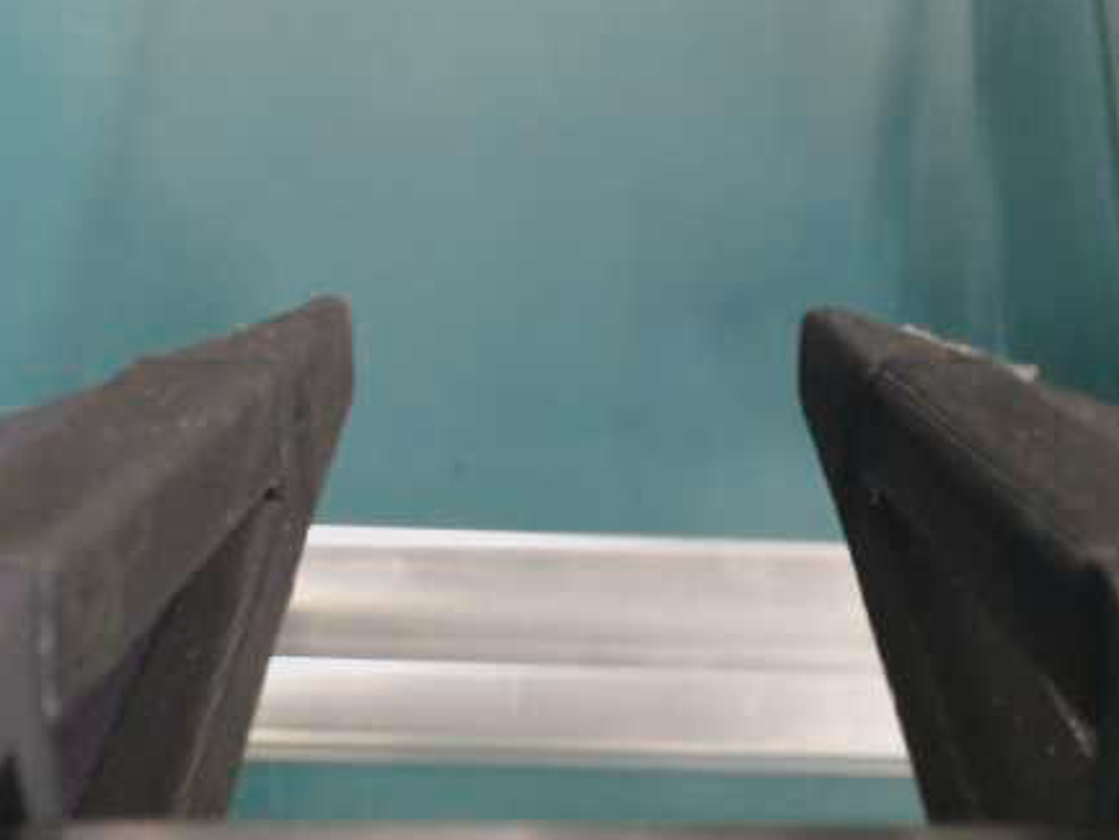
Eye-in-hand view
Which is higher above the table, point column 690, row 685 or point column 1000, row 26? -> point column 690, row 685
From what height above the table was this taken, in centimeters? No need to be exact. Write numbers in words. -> twenty-five centimetres
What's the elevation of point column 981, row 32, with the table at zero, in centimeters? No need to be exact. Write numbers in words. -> zero centimetres
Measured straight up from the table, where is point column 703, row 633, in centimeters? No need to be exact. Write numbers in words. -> two centimetres
